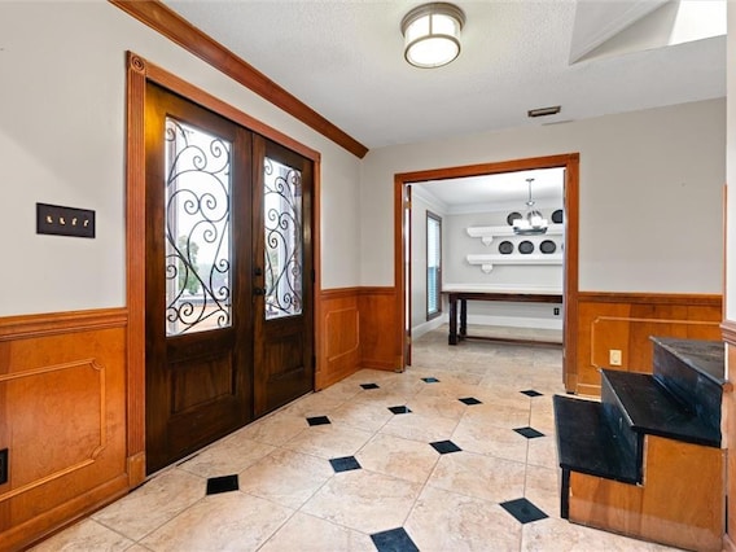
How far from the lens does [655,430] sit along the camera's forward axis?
60.0 inches

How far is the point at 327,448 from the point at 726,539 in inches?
70.0

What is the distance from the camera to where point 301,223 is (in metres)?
3.10

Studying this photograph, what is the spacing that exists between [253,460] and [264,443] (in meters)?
0.20

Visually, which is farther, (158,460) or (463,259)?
(463,259)

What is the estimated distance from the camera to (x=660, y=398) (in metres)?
1.84

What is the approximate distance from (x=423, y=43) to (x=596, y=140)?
2.16 meters

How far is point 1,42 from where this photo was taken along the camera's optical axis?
129cm

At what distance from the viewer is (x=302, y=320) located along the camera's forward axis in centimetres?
307

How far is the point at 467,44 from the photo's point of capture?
7.19ft

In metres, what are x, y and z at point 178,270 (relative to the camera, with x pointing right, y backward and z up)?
(-1.08, -2.01, 0.03)

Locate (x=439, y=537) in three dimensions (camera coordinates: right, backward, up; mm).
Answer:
(286, -1463, -1049)

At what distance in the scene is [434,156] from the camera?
3.80 meters

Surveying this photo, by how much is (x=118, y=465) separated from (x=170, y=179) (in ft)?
4.83

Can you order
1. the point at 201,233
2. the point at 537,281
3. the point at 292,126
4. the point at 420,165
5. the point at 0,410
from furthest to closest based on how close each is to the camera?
the point at 537,281 → the point at 420,165 → the point at 292,126 → the point at 201,233 → the point at 0,410

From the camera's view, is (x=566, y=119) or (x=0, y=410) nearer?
(x=0, y=410)

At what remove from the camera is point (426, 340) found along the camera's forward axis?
570 centimetres

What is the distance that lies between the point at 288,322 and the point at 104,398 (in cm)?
141

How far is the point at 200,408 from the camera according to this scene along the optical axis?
211cm

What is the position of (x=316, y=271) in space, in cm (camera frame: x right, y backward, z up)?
(-46, -322, 4)

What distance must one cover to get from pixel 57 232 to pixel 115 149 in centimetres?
48

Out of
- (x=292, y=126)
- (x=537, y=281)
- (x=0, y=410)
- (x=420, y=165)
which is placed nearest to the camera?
(x=0, y=410)

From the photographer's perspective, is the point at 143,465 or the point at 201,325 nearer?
the point at 143,465
